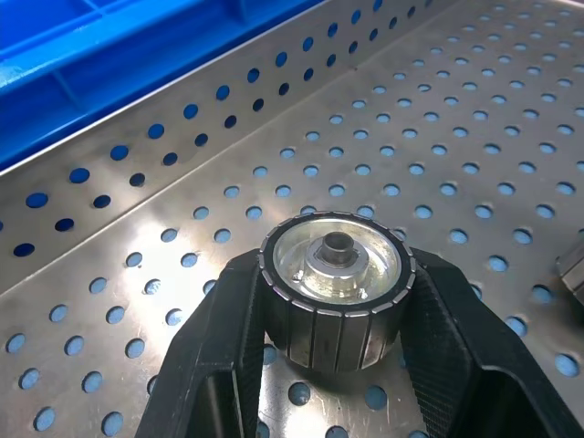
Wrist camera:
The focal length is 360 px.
Say the depth of the metal roller located at <332, 264>.
Options: 6 centimetres | 8 centimetres | 12 centimetres
8 centimetres
What's the range from the camera to pixel <464, 208>?
Options: 14 centimetres | 22 centimetres | 9 centimetres
14 centimetres
Say the depth of pixel <53, 417>.
Options: 11 centimetres | 6 centimetres
11 centimetres
How far away does pixel <29, 364> sit from the point where this was shot?
Options: 12 centimetres | 6 centimetres | 24 centimetres
12 centimetres
Which has the larger distance to the camera, pixel <546, 204> or pixel <386, 397>?
Options: pixel <386, 397> | pixel <546, 204>
pixel <546, 204>
How far away from the viewer does pixel <492, 287> sit?
Options: 12 centimetres | 19 centimetres
12 centimetres
